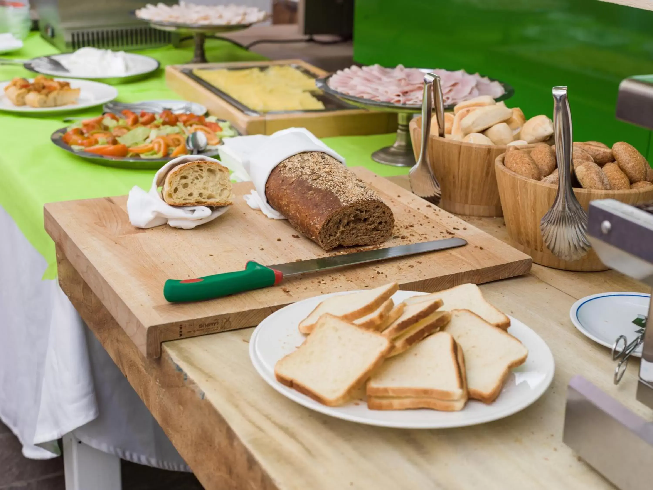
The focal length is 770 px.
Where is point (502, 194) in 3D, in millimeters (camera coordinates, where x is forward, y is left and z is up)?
(1239, -284, 81)

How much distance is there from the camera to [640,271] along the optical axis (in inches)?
24.6

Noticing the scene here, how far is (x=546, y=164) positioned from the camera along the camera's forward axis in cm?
120

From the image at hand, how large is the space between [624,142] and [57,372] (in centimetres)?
111

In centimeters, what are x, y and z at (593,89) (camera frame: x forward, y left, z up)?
(182, -63, 37)

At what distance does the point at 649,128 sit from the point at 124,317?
2.23ft

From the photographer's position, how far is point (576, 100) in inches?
73.9

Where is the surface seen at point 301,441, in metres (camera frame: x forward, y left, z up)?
(0.77, 0.02, -0.20)

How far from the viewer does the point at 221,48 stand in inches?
127

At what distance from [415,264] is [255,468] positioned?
486 millimetres

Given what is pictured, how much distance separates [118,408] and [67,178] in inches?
19.8

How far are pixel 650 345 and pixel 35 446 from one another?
1490 millimetres

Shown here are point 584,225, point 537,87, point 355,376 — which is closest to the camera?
point 355,376

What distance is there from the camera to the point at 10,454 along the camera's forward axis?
6.95ft

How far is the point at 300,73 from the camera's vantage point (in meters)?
2.45

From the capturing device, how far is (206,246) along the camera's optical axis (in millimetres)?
1189

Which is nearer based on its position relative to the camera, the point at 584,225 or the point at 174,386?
the point at 174,386

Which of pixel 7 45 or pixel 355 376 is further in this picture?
pixel 7 45

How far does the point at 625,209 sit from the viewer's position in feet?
2.01

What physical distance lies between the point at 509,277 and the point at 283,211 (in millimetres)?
378

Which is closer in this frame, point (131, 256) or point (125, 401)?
point (131, 256)

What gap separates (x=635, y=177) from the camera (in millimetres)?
1165

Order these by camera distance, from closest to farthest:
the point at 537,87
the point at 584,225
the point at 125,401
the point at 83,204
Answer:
the point at 584,225 → the point at 83,204 → the point at 125,401 → the point at 537,87
